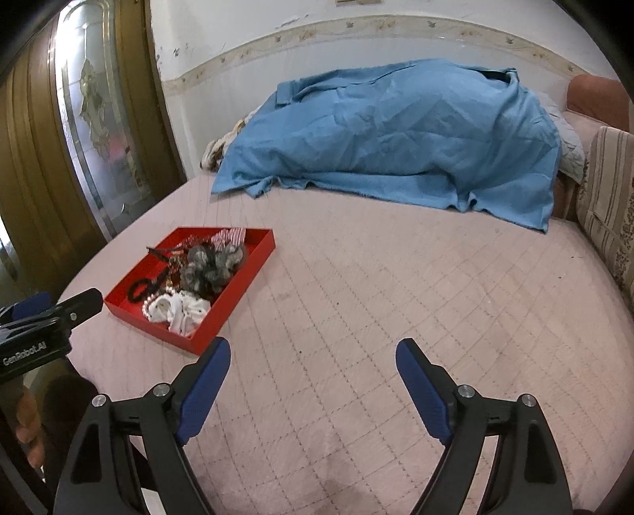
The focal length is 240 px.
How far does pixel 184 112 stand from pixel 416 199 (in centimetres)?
129.2

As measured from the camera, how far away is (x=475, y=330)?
0.786ft

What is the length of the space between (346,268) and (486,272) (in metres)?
0.224

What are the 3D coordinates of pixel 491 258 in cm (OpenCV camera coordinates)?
(29.8, -2.3, 32.7)

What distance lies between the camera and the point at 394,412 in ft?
0.615

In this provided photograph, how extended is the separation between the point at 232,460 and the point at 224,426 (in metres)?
0.036

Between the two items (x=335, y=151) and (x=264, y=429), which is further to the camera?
(x=335, y=151)

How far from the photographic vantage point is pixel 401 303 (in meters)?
0.292

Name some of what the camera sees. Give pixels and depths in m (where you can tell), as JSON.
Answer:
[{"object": "bed", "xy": [396, 285], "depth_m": 0.317}, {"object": "striped cushion", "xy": [606, 197]}]

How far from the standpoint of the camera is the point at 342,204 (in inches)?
20.42

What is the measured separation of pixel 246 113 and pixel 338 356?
1.101 m

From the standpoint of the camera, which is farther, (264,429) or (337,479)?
(264,429)

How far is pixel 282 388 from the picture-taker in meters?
0.222

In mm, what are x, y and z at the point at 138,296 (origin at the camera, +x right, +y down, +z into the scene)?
(-295, 40, 334)

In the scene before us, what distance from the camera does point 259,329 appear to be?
0.936ft

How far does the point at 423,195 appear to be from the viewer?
1.653 feet

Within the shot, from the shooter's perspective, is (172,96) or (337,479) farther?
(172,96)

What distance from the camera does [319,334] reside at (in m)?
0.273
